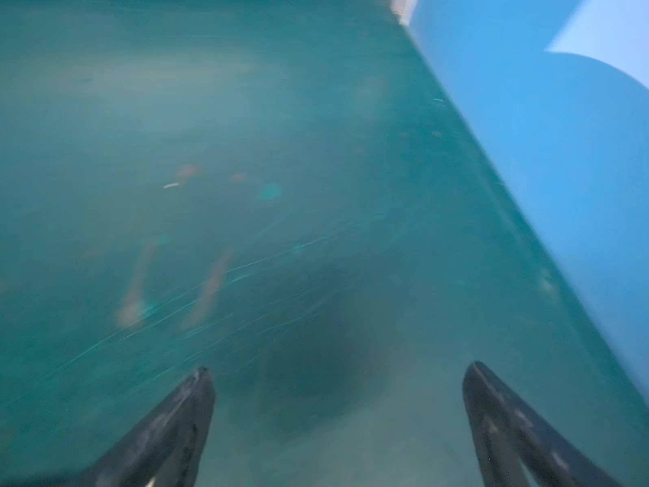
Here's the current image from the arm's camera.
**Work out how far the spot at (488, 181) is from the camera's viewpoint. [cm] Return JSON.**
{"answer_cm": 26.8}

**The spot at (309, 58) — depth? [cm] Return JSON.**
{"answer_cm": 30.2}

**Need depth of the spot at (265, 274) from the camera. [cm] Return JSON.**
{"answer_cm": 20.2}

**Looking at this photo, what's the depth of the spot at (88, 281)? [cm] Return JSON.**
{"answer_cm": 18.5}

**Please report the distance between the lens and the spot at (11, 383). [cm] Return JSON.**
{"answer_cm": 16.1}

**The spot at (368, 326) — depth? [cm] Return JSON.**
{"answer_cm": 19.7}

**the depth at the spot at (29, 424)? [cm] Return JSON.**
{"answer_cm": 15.6}

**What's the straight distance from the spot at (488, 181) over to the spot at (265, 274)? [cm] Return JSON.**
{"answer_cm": 23.3}

